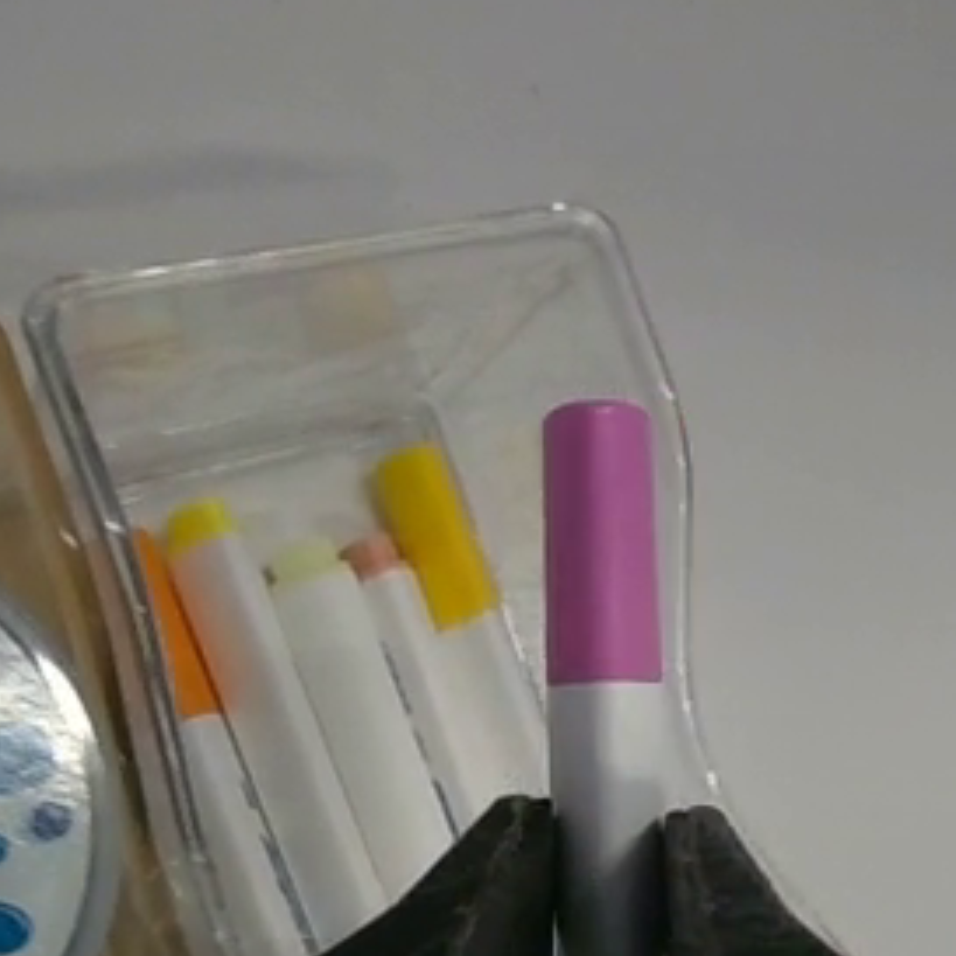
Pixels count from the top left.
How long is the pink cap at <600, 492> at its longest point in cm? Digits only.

3.2

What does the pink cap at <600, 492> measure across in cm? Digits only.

1.2

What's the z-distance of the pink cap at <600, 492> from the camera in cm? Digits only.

14.9

